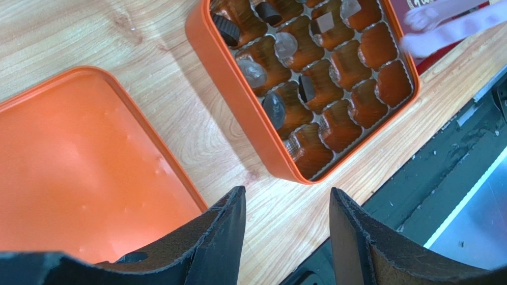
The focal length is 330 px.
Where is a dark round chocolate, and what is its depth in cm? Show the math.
Location: (274, 103)
Endpoints: (268, 93), (283, 124)
Span in pixels = √((283 − 268)² + (124 − 93)²) = 34 px
True span ≈ 3.2 cm
Depth = focal length × true span / span in pixels = 330 × 3.2 / 34 = 31.1 cm
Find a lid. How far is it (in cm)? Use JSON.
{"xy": [77, 188], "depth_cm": 25.4}
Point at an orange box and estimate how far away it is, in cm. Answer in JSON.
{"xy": [362, 75], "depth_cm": 34.5}
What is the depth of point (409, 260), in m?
0.072
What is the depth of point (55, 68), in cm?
24.5
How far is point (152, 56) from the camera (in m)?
0.278
